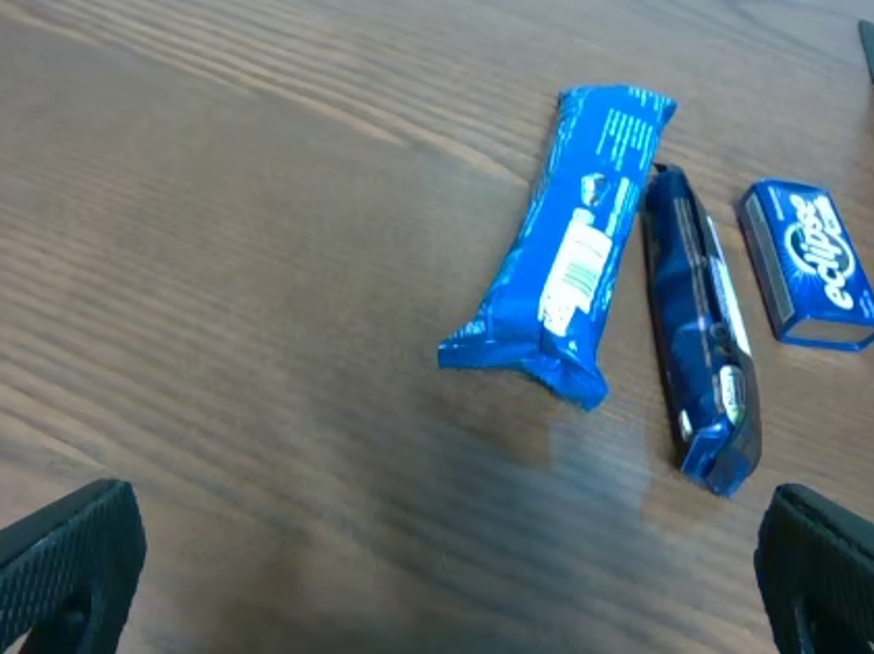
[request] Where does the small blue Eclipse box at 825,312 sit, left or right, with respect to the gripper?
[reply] right
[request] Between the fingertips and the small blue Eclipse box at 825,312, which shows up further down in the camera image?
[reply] the fingertips
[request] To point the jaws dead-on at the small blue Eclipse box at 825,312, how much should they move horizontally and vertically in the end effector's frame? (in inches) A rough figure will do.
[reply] right 6 inches; down 2 inches
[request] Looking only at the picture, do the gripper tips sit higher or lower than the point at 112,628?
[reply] higher
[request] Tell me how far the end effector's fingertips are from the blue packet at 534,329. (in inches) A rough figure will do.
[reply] ~5 inches
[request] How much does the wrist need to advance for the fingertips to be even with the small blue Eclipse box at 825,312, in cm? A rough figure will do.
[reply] ~16 centimetres
